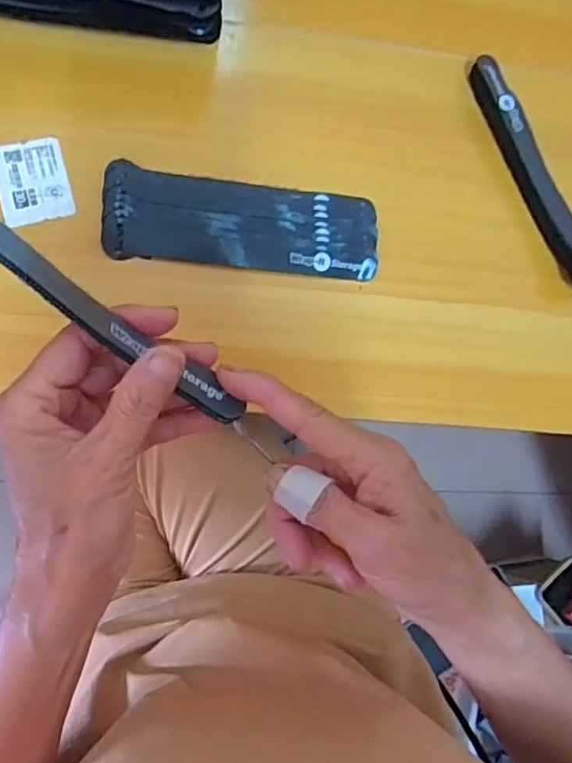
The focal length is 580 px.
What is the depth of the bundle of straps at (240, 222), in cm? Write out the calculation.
Opposite edges: (101, 208), (378, 234)
True size ~ 20.4 cm
Size in the image = sqrt((378 - 101)**2 + (234 - 208)**2) = 278 px
Depth = focal length * true size / size in the image = 580 * 20.4 / 278 = 42.6 cm
